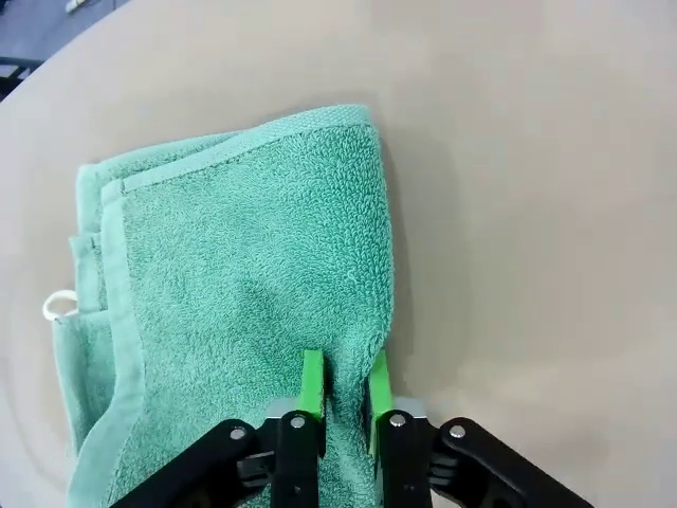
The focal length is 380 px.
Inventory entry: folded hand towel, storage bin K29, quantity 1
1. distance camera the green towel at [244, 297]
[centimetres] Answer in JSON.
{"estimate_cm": 14.7}
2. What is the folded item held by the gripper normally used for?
Drying things
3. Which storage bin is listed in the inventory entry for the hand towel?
The hand towel is listed in storage bin K29.
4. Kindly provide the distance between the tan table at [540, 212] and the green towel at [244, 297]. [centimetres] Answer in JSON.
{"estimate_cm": 12.2}
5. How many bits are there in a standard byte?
Eight bits
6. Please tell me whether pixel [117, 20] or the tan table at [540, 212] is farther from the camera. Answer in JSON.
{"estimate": "pixel [117, 20]"}
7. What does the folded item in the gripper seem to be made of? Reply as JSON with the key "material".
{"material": "terry cloth"}
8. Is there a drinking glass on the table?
No, there isn't
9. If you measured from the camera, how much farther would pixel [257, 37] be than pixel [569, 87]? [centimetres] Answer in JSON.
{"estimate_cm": 3.0}
